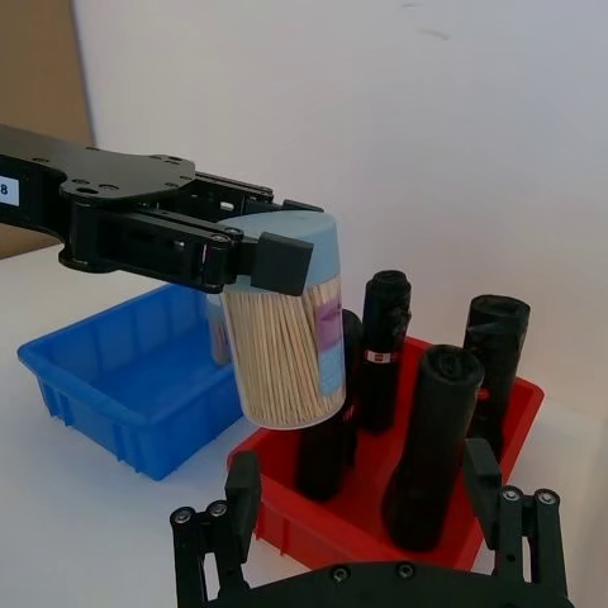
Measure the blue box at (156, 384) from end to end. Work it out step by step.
Actual span ~ 16.3 cm
Edges: (65, 422), (213, 361)
Span in the image = sqrt((213 - 65)**2 + (422 - 361)**2) = 160 px
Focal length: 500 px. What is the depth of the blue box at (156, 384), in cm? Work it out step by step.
Distance from the camera = focal length * actual span / span in the image = 500 * 16.3 / 160 = 50.9 cm
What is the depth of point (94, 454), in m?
0.44
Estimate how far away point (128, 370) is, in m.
0.54
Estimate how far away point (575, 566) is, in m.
0.38
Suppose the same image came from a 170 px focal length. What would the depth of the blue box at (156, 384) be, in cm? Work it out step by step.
Distance from the camera = focal length * actual span / span in the image = 170 * 16.3 / 160 = 17.3 cm
